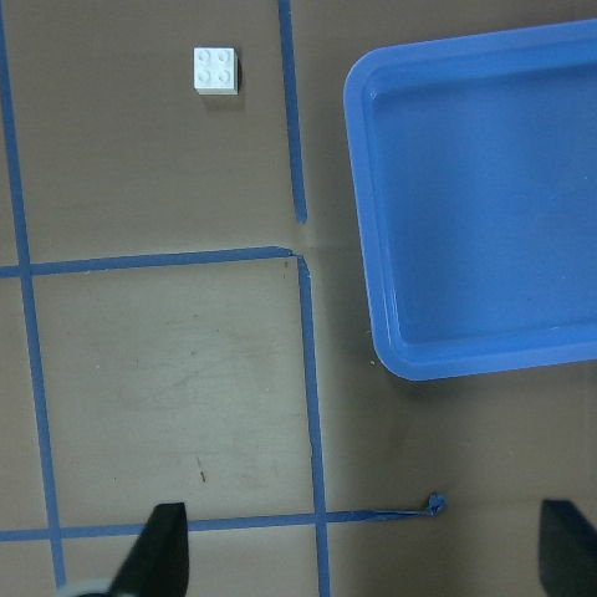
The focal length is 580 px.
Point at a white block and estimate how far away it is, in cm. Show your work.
Pixel: (214, 62)
Endpoints: (215, 47), (215, 93)
Size in pixels = 93 - 47 = 46 px
Physical size ≈ 3.6 cm
Depth = focal length * physical size / size in pixels = 580 * 3.6 / 46 = 45.4 cm
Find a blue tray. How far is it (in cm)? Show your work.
Pixel: (535, 164)
Endpoints: (526, 28), (568, 361)
Size in pixels = sqrt((568 - 526)^2 + (361 - 28)^2) = 336 px
Physical size ≈ 26.5 cm
Depth = focal length * physical size / size in pixels = 580 * 26.5 / 336 = 45.7 cm
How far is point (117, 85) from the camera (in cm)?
48.5
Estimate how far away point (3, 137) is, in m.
0.490
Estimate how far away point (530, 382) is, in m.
0.504
